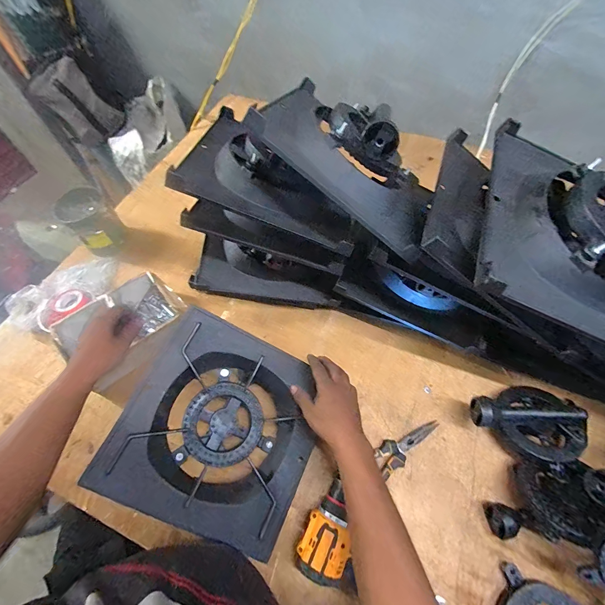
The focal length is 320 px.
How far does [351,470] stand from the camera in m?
0.425

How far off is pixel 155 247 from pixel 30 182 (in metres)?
1.964

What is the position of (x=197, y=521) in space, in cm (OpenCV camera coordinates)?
(-15.4, 32.2, 46.8)

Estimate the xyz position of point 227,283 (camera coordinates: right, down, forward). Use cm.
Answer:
(-15.0, -3.7, 64.2)

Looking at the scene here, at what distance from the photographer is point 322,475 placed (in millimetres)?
555

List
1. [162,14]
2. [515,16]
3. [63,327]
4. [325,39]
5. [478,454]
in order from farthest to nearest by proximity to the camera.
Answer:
[162,14], [325,39], [515,16], [63,327], [478,454]

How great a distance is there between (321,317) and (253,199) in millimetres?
298

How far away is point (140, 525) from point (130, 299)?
425 millimetres

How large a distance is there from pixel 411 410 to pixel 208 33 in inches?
51.46

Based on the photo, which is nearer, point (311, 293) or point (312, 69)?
point (311, 293)

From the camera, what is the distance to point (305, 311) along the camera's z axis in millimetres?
703

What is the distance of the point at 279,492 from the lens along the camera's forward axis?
510 millimetres

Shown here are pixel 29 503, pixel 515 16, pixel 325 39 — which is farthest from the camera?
pixel 325 39

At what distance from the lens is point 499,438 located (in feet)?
1.856

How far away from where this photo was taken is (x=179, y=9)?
105.4 centimetres

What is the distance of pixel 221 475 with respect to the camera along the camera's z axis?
1.806 feet

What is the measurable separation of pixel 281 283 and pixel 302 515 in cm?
41.4

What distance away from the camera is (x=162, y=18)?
3.551 feet

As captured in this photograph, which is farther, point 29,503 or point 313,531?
point 313,531

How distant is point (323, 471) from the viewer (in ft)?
1.830

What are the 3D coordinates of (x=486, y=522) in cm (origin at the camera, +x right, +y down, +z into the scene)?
(29.7, 35.5, 51.3)

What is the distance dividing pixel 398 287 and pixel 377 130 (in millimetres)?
304

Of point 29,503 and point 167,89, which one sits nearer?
point 29,503
